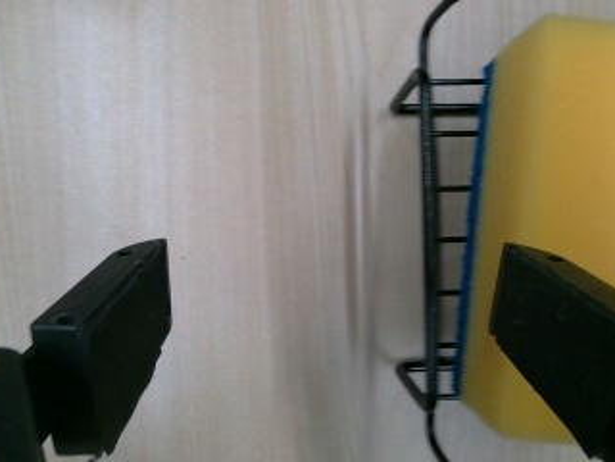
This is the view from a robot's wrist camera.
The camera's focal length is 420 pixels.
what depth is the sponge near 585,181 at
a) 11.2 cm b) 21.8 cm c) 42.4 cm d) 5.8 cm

a)

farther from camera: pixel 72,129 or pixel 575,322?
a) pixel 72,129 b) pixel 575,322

a)

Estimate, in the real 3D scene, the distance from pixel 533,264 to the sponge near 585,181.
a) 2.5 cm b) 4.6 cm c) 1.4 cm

b)

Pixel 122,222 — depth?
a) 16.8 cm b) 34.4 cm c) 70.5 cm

a)

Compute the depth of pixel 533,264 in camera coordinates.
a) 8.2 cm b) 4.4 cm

a)

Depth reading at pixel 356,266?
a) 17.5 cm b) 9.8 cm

a)

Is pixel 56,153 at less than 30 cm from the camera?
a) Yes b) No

a)

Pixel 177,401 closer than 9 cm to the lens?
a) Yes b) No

b)

